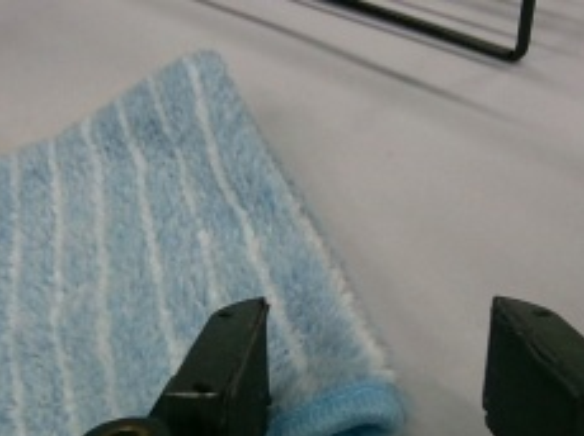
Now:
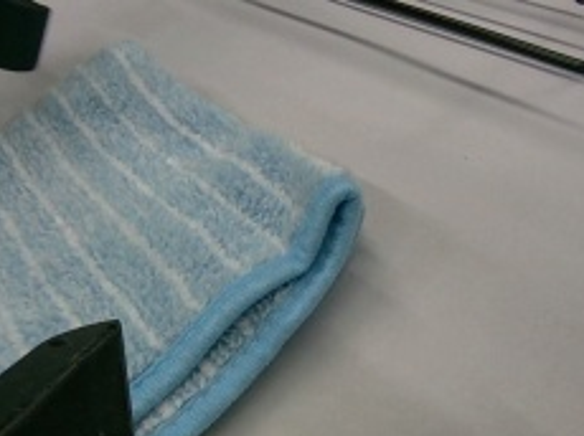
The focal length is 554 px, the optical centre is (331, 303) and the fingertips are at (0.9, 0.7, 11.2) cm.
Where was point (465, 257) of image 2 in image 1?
[391, 259]
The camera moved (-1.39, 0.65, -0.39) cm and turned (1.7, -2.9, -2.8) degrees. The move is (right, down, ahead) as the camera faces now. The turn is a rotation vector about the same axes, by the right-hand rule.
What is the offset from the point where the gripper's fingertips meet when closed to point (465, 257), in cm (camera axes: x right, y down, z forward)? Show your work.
Match in image 1: (391, 259)
Lens distortion: small
With the camera's turn undone = (391, 259) rotated by (-1.7, 2.9, 2.8) degrees = (421, 279)
Shift in x = 421 - 465 = -44 px
Pixels from centre = 421 - 331 = 90 px
Depth = (focal length * move right - pixels from centre * move ahead) / shift = (554 * (-1.39) - 90 * (-0.39)) / (-44) = (-770.06 - (-35.1)) / (-44) = -734.96 / (-44) = 16.7 cm
Right of the camera = (x - centre x) * depth / focal length = (465 - 331) * 16.7 / 554 = 4.0 cm
Down from the camera = (y - centre y) * depth / focal length = (257 - 303) * 16.7 / 554 = -1.4 cm
Offset = (right, down, depth) - fingertips = (4.0, -1.4, 16.7) - (0.9, 0.7, 11.2) = (3.1, -2.1, 5.5) cm
Is that point where the fingertips would close? no
